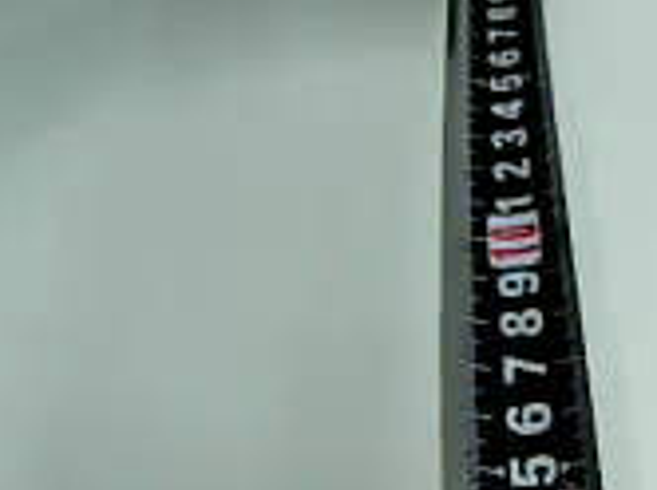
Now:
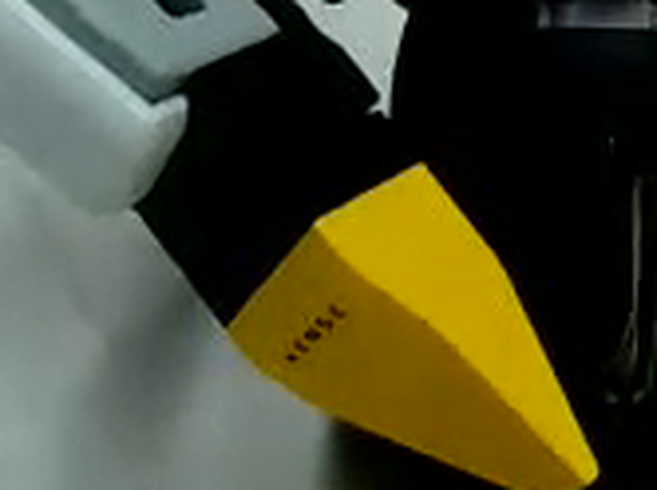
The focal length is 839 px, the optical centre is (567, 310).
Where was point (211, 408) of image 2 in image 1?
out of view
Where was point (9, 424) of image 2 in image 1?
out of view
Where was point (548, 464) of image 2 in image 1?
out of view
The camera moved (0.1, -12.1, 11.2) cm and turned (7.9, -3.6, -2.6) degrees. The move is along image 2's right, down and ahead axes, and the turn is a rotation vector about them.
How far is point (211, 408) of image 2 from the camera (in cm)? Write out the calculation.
In image 1: out of view, so can't triangulate
Estimated depth ≈ 17.2 cm
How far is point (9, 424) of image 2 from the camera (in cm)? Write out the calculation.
In image 1: out of view, so can't triangulate
Estimated depth ≈ 16.7 cm
